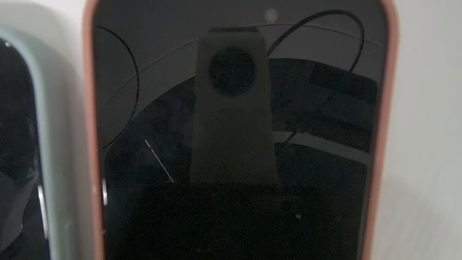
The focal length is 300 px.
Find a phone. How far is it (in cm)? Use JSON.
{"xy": [242, 37], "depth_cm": 7.4}
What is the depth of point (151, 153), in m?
0.081
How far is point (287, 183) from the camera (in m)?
0.082
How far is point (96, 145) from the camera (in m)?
0.080
